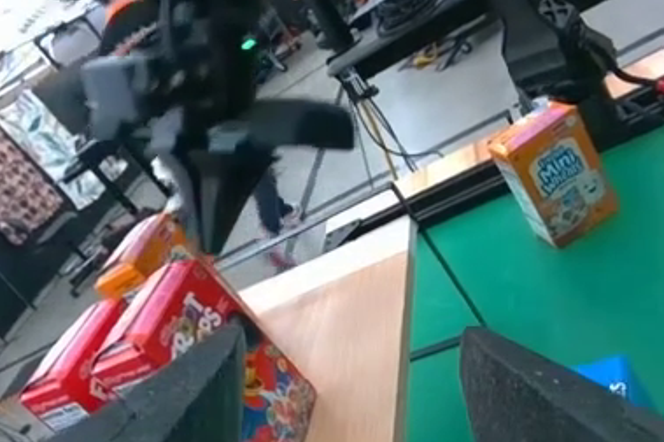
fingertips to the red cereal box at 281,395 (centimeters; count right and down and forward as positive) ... [-2.4, 13.8, 18.9]
